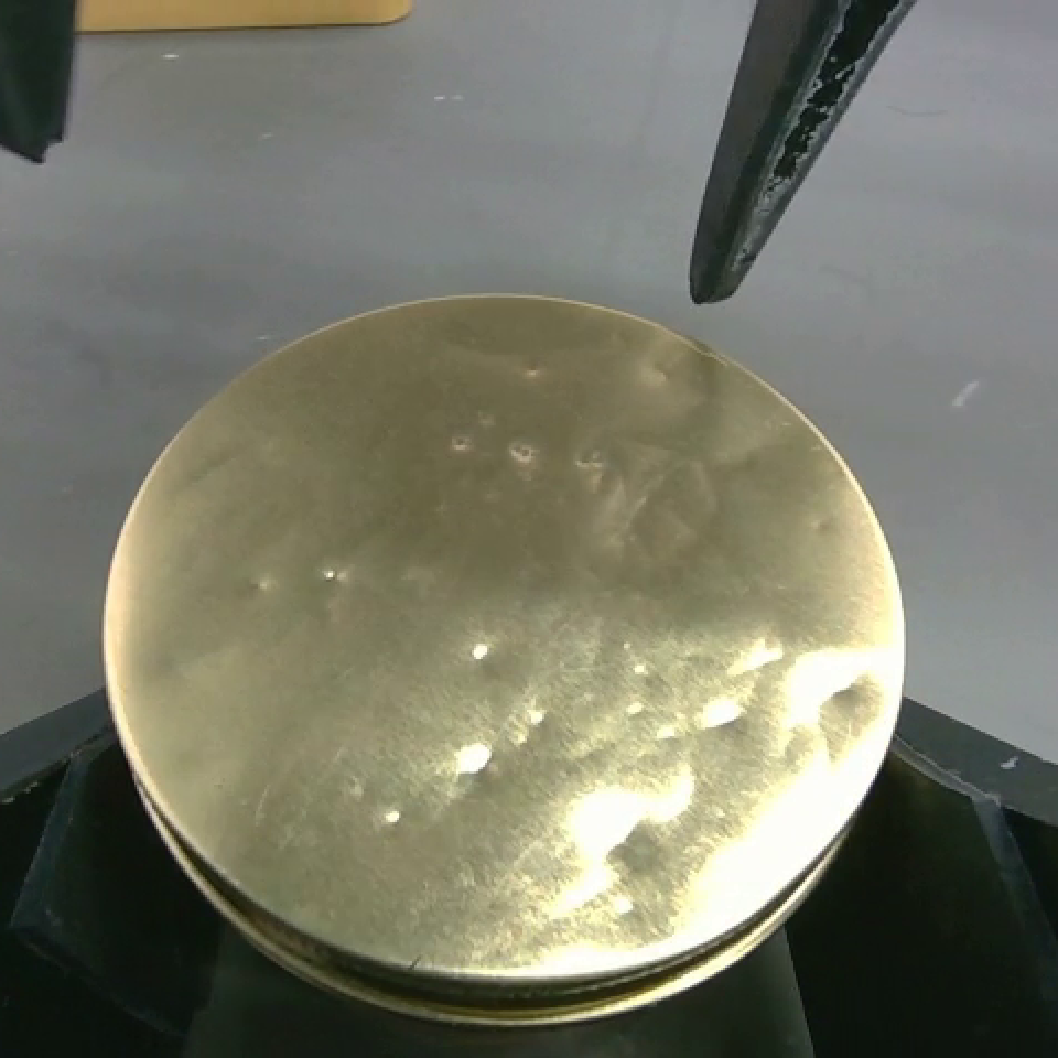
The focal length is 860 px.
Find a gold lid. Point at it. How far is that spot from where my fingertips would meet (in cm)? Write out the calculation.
Where the fingertips would meet: pixel (494, 641), depth ≈ 14.9 cm
Gold lid: pixel (505, 627), depth ≈ 8.4 cm
Ahead = object depth - fingertip depth = 8.4 - 14.9 = -6.5 cm
Right of the fingertips ≈ 0.1 cm
Down from the fingertips ≈ -1.0 cm
Straight-line distance = sqrt(ahead^2 + right^2 + down^2) = sqrt((-6.5)^2 + 0.1^2 + (-1.0)^2) = 6.6 cm
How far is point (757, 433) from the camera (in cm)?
9.9
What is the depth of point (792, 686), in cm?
8.1
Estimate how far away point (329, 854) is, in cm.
7.2
